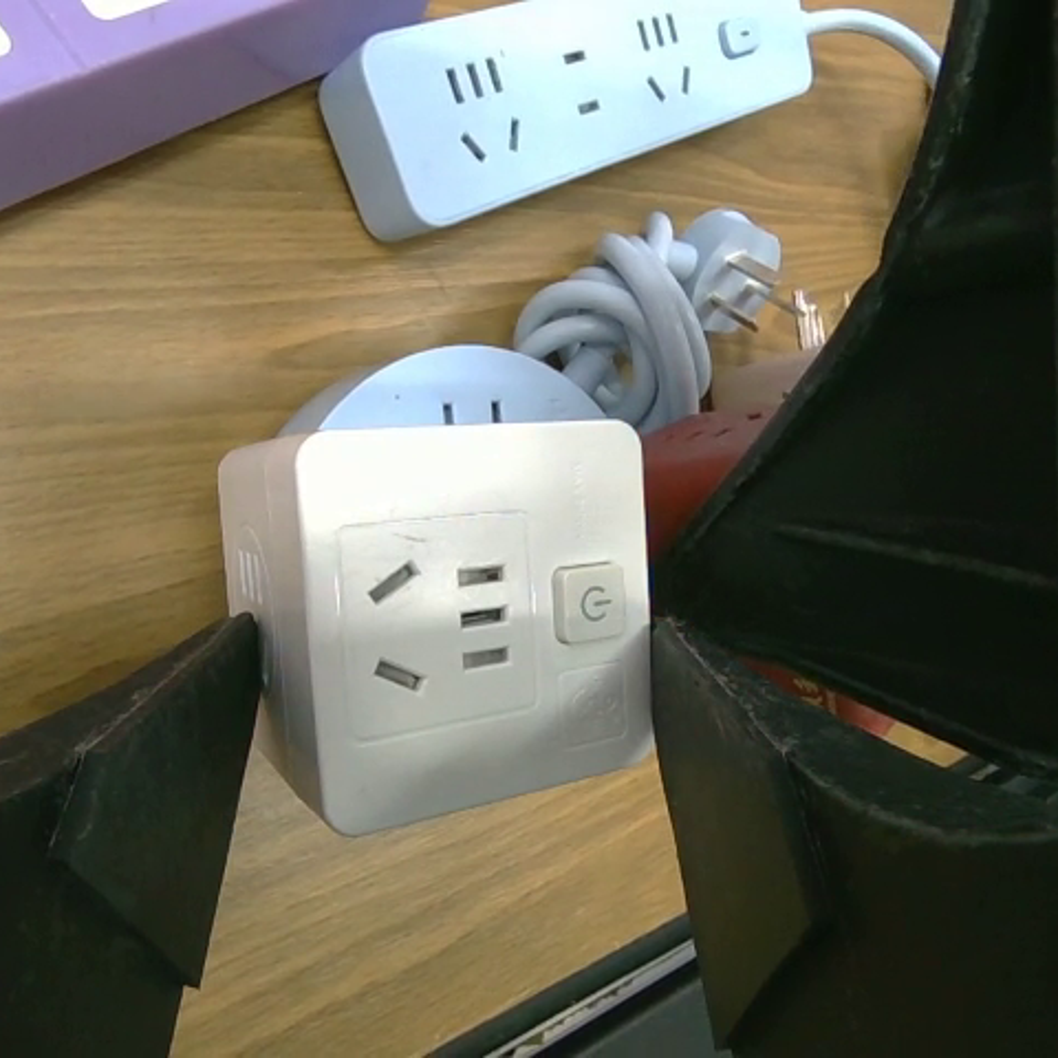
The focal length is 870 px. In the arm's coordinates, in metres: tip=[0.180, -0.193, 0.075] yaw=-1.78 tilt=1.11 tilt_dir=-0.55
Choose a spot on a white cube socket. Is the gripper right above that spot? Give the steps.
White cube socket: at (439, 631)
Spot straight below the gripper: (454, 635)
Offset right in the image ≈ -0.015 m
Offset up in the image ≈ 0.001 m
Image right, in the arm's axes = (cos(yaw), sin(yaw)) = (cos(-1.78), sin(-1.78)) = (-0.208, -0.978)
Image up, in the arm's axes = (-sin(yaw), cos(yaw)) = (0.978, -0.208)
Move = offset right * image right + offset up * image up = -0.015 * (-0.208, -0.978) + 0.001 * (0.978, -0.208) = (0.004, 0.014) m
Target = tip + move = (0.180, -0.193) + (0.004, 0.014) = (0.184, -0.179) m
Distance to move = sqrt(0.004^2 + 0.014^2) = 0.015 m
Lined up (within 0.02 m)? 0.015 < 0.02, so yes
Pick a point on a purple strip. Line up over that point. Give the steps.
Purple strip: at (42, 89)
Spot straight below the gripper: (454, 635)
Offset right in the image ≈ -0.066 m
Offset up in the image ≈ 0.094 m
Image right, in the arm's axes = (cos(yaw), sin(yaw)) = (cos(-1.78), sin(-1.78)) = (-0.208, -0.978)
Image up, in the arm's axes = (-sin(yaw), cos(yaw)) = (0.978, -0.208)
Move = offset right * image right + offset up * image up = -0.066 * (-0.208, -0.978) + 0.094 * (0.978, -0.208) = (0.106, 0.045) m
Target = tip + move = (0.180, -0.193) + (0.106, 0.045) = (0.286, -0.148) m
Distance to move = sqrt(0.106^2 + 0.045^2) = 0.115 m
Lined up before moving (within 0.02 m)? 0.115 >= 0.02, so no
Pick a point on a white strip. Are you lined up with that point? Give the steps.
White strip: at (574, 89)
Spot straight below the gripper: (454, 635)
Offset right in the image ≈ 0.056 m
Offset up in the image ≈ 0.141 m
Image right, in the arm's axes = (cos(yaw), sin(yaw)) = (cos(-1.78), sin(-1.78)) = (-0.208, -0.978)
Image up, in the arm's axes = (-sin(yaw), cos(yaw)) = (0.978, -0.208)
Move = offset right * image right + offset up * image up = 0.056 * (-0.208, -0.978) + 0.141 * (0.978, -0.208) = (0.126, -0.084) m
Target = tip + move = (0.180, -0.193) + (0.126, -0.084) = (0.306, -0.277) m
Distance to move = sqrt(0.126^2 + (-0.084)^2) = 0.151 m
Lined up (within 0.02 m)? 0.151 >= 0.02, so no
